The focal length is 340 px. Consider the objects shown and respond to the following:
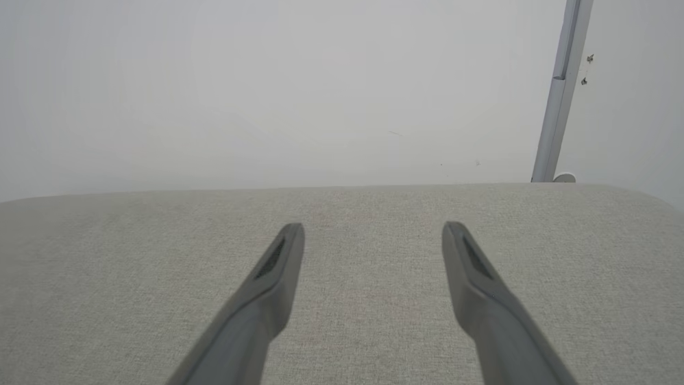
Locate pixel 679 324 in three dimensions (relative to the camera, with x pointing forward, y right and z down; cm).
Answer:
(25.1, 27.0, 10.7)

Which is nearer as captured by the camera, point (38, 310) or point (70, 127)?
point (38, 310)

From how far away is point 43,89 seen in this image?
617 mm

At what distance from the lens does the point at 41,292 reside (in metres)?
0.360

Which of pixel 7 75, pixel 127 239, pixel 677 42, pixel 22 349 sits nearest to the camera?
pixel 22 349

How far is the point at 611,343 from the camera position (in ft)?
0.805

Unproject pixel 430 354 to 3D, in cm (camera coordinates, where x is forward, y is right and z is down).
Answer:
(25.6, 6.6, 12.0)

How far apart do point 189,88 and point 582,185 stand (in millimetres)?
633

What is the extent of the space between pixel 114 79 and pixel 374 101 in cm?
44.8

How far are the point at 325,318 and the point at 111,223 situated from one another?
33.7 cm

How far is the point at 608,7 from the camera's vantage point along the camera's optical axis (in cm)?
48.4

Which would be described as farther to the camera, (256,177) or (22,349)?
(256,177)

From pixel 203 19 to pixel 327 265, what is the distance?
43.6cm

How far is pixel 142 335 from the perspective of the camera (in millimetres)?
301

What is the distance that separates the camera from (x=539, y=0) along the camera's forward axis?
1.507ft

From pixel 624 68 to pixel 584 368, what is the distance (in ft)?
1.790

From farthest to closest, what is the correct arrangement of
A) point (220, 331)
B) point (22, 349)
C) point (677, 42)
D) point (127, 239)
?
point (677, 42), point (127, 239), point (22, 349), point (220, 331)

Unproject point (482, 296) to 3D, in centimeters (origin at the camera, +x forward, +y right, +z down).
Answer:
(7.8, 3.2, 2.4)

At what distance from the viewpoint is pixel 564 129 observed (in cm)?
58.3

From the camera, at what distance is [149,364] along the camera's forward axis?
27.8cm

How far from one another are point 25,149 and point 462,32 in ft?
2.780

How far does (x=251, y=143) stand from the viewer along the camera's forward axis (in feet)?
2.069

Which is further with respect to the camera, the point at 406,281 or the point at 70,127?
the point at 70,127
